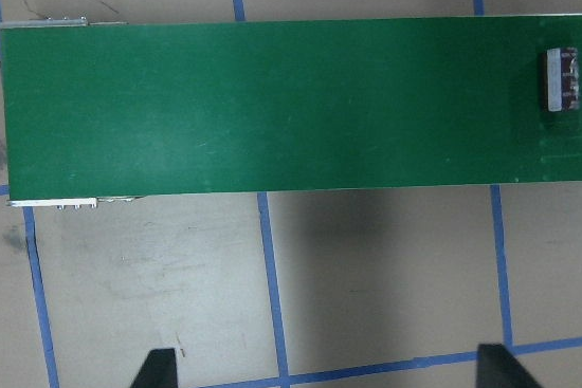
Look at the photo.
Question: what in-plane offset gets the end effector aligned with the belt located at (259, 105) in the wrist cam view
Report lengths in m. Leave out the unit. Use signs: + is right and down.
Answer: -0.035, -0.096

Question: For the next grasp on the capacitor, shift left or shift right?
Answer: right

Question: camera image wise should i go up or down to be aiming at the capacitor
Answer: up

Question: I need the approach-axis distance from the fingertips to the capacitor. Report lengths in m. Leave out the unit.
Answer: 0.276

Question: How far does the camera sit from the belt (m)? Leave out the unit.
Answer: 0.438

